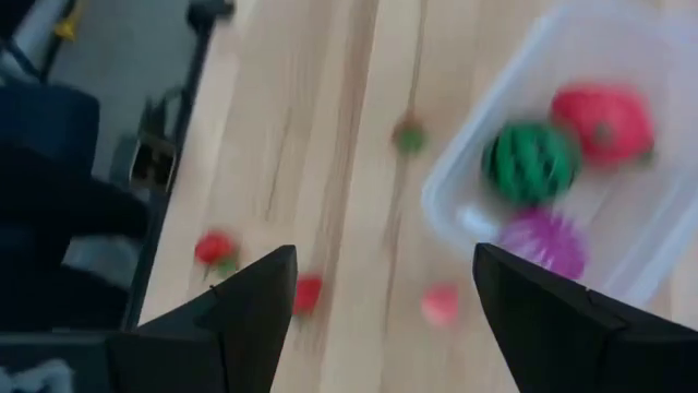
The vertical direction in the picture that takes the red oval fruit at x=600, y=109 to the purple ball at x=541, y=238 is down.
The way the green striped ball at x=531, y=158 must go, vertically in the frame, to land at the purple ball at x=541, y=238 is down.
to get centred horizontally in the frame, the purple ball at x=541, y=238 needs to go left.
